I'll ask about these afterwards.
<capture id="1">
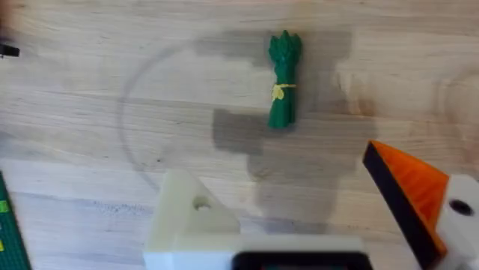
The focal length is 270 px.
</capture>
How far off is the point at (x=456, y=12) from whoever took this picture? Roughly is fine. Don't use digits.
Twenty-eight centimetres
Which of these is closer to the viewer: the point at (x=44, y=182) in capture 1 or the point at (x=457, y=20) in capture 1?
The point at (x=457, y=20) in capture 1
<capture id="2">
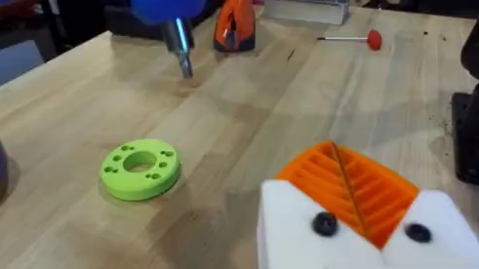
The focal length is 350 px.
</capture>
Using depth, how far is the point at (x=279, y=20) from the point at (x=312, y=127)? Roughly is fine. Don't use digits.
Forty-three centimetres
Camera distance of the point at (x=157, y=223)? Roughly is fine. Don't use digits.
Thirty-six centimetres
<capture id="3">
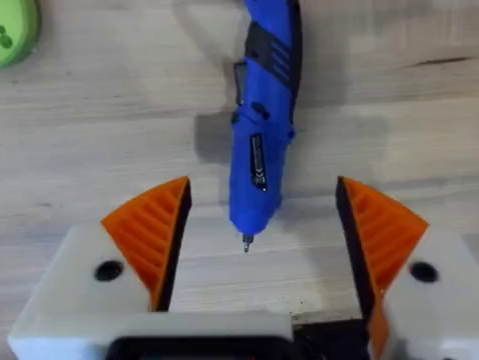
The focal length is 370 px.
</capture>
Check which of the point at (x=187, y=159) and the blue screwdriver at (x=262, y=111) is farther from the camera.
The point at (x=187, y=159)
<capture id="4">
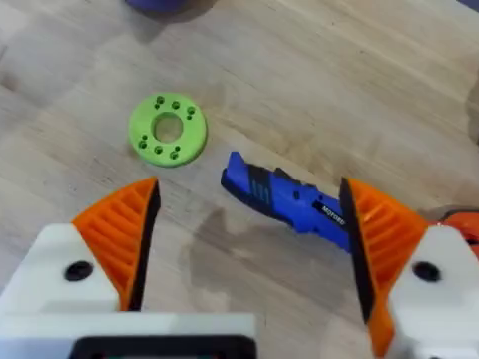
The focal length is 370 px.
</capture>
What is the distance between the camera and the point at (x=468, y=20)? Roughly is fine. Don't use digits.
Forty-eight centimetres
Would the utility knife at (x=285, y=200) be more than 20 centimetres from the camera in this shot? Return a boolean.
True
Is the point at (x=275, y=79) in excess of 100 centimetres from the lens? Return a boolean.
False
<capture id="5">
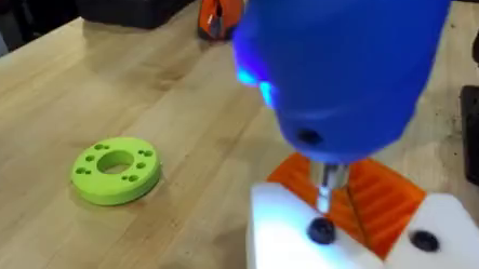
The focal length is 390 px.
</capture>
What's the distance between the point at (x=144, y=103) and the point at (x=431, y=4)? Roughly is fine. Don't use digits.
Forty-eight centimetres
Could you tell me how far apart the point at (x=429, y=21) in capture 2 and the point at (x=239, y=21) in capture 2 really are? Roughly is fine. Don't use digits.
Forty-six centimetres
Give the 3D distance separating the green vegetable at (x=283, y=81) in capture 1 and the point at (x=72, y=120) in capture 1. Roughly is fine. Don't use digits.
Twenty-six centimetres
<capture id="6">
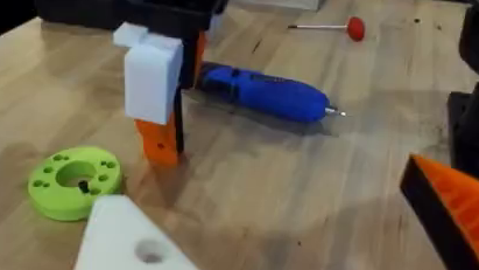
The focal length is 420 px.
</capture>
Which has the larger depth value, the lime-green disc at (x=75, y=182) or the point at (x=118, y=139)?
The point at (x=118, y=139)
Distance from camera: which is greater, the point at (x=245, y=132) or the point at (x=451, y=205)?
The point at (x=245, y=132)
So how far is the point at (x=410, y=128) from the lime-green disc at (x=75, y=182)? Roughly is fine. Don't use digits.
Thirty-eight centimetres
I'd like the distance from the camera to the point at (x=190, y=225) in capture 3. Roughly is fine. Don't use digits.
Thirty-seven centimetres
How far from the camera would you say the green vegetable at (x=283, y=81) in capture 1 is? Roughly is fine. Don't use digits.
Twenty-nine centimetres
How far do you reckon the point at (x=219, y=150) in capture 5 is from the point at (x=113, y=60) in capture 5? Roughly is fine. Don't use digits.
Twenty-nine centimetres
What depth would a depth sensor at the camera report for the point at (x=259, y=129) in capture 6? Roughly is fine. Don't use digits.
Fifty centimetres
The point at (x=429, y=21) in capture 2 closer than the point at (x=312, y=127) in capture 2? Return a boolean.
False
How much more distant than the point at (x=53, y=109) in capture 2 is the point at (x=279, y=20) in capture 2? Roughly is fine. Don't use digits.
Twenty-nine centimetres
